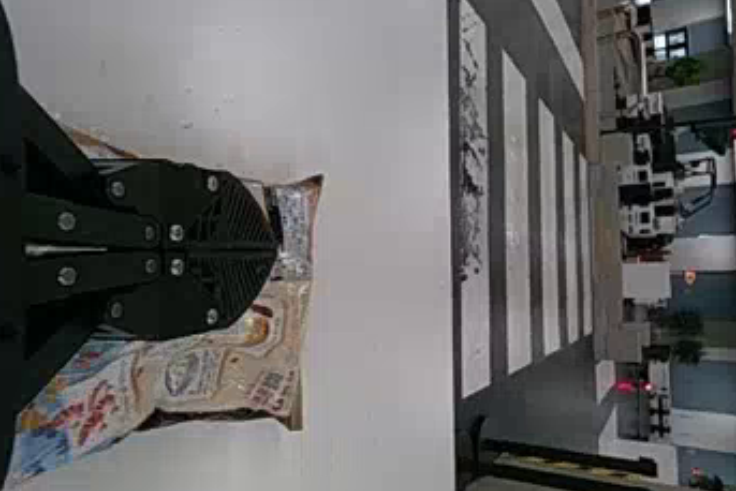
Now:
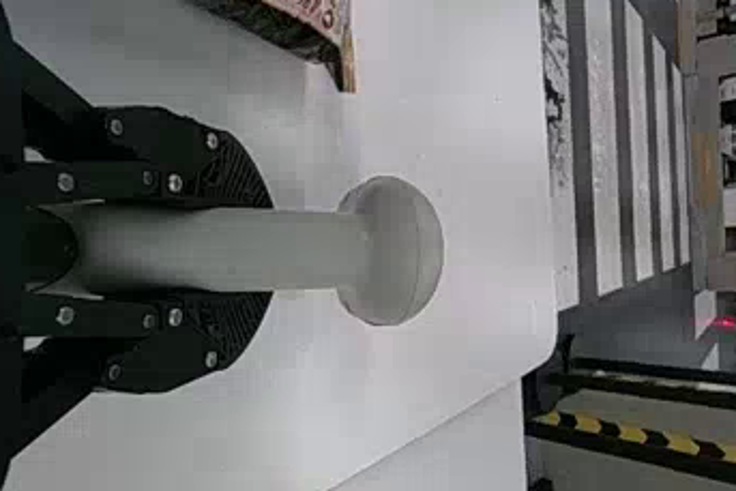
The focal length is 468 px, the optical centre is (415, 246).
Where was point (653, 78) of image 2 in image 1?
[562, 168]
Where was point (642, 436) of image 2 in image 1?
out of view
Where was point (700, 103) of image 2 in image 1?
[602, 189]
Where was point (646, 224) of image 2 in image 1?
[554, 301]
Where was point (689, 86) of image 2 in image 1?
[593, 174]
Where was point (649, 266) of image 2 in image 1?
[555, 341]
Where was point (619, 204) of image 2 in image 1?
[529, 285]
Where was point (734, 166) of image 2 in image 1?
[632, 242]
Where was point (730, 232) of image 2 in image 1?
[627, 303]
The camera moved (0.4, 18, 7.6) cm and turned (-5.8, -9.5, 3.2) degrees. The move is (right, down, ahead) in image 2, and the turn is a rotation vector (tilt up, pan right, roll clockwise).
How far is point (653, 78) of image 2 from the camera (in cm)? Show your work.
In image 1: (562, 168)
Lens distortion: small
Corrected for the turn = (562, 168) rotated by (5.8, 9.5, -3.2) degrees = (651, 100)
Disparity in y = 100 - 78 = 22 px
Pixels from centre = 100 - 246 = -146 px
Depth = (focal length * move down - pixels from centre * move ahead) / disparity = (468 * 18 - (-146) * 7.6) / 22 = (8424 - (-1109.6)) / 22 = 9533.6 / 22 = 433.3 cm
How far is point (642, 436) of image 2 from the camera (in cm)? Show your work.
In image 1: out of view, so can't triangulate
Depth: about 195.9 cm
